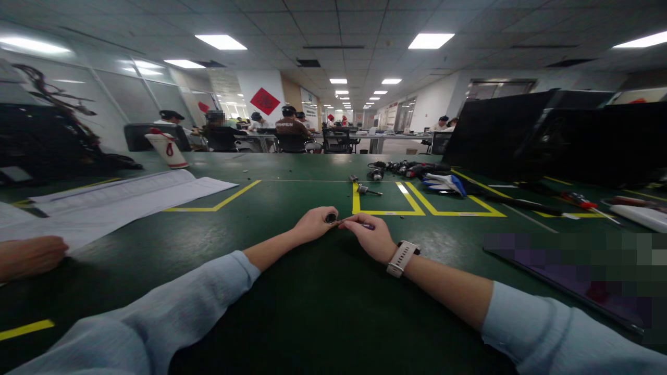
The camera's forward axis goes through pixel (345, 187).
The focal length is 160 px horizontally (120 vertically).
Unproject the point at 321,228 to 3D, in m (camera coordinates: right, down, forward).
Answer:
(-0.048, 0.111, 0.328)

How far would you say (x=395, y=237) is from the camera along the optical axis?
351 millimetres

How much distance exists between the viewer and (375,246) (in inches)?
9.83

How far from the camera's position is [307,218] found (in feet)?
1.074

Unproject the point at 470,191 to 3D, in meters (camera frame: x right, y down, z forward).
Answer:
(0.452, 0.023, 0.587)

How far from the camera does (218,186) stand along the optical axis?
2.002 ft

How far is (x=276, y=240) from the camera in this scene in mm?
277

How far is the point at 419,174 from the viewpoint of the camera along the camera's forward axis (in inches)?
28.95

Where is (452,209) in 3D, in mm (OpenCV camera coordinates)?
(308, 85, 464)

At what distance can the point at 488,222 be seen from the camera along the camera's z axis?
409mm

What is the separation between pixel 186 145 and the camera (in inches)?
85.07

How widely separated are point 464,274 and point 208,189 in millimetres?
764

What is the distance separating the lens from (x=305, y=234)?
30.5 cm
